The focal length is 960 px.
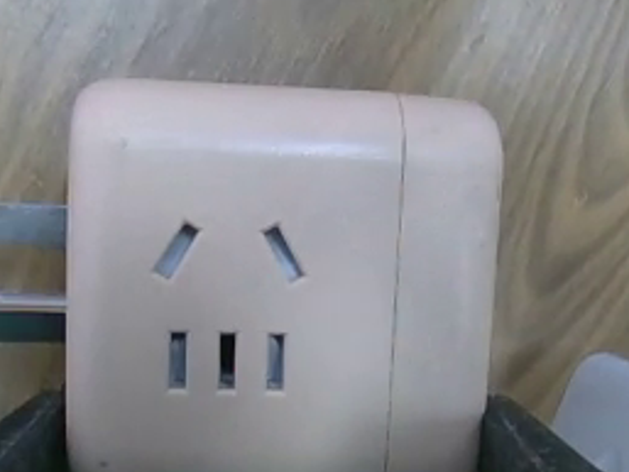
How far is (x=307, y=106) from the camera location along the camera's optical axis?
12.7cm

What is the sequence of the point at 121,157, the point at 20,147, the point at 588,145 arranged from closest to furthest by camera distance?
the point at 121,157, the point at 20,147, the point at 588,145

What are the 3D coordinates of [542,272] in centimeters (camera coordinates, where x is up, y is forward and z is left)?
(-0.8, 19.9, -4.7)

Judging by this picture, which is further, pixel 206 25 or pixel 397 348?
pixel 206 25

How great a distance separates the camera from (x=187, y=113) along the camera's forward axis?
124 mm

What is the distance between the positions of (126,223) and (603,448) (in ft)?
0.360

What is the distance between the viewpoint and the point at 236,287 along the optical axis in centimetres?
12.4

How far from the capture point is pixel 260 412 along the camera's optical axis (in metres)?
0.126

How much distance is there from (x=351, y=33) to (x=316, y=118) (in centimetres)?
6.3

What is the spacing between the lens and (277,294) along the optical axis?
0.411 feet

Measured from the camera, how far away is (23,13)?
16.9cm

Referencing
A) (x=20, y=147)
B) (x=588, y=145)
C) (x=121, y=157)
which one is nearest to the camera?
(x=121, y=157)

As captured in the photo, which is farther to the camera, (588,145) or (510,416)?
(588,145)

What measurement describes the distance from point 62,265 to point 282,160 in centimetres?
6.8

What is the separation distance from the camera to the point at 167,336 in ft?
0.406

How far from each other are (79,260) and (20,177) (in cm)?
5.5

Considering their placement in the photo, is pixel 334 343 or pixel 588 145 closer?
pixel 334 343

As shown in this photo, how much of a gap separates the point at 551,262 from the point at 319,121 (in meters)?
0.090

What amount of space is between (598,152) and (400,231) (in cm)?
8.8

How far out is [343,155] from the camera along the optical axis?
0.411 ft

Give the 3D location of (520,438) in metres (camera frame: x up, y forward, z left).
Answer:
(-0.025, 0.118, -0.026)

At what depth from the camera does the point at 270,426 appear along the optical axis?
126 millimetres

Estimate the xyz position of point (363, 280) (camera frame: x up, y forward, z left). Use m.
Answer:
(-0.006, 0.127, -0.006)
